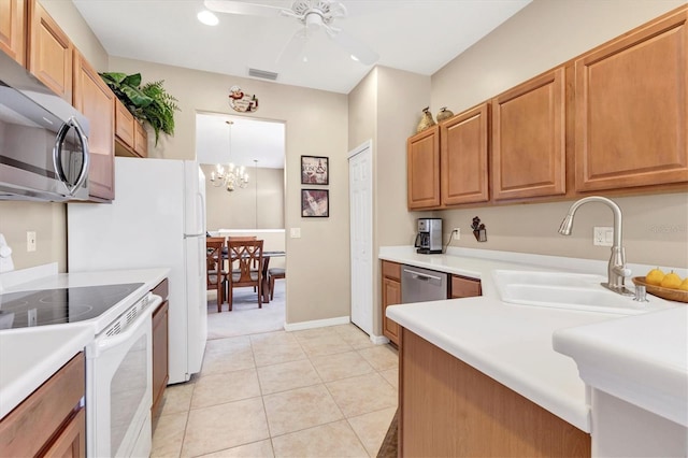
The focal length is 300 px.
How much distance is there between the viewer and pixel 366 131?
129 inches

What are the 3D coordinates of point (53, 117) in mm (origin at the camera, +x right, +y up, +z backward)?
(-1205, 461, -1254)

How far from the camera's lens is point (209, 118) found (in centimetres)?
465

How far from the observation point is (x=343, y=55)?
2885mm

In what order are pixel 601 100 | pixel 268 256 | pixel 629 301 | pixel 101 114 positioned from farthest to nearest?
pixel 268 256, pixel 101 114, pixel 601 100, pixel 629 301

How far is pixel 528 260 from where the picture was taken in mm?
2277

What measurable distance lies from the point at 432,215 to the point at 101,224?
9.52ft

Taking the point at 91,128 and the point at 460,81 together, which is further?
the point at 460,81

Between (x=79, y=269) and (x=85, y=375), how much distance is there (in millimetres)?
1521

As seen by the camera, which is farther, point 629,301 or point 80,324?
point 629,301

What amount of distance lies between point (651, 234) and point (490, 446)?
5.50 feet

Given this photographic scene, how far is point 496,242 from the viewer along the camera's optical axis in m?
2.56

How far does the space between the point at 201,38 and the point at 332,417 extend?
3.15 metres

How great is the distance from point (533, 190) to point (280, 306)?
3602 mm

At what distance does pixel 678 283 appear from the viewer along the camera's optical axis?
124cm

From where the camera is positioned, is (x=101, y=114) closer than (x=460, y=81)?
Yes

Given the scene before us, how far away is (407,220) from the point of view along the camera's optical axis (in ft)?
10.5

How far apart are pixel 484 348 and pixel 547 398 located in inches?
6.8

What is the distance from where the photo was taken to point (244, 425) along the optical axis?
1.83 metres

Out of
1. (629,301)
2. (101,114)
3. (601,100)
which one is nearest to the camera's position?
(629,301)

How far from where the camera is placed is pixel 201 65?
3.04 metres

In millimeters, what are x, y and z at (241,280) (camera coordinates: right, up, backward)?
(-1494, -743, -4406)

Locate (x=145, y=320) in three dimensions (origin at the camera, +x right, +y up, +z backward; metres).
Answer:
(-0.94, -0.44, -1.43)
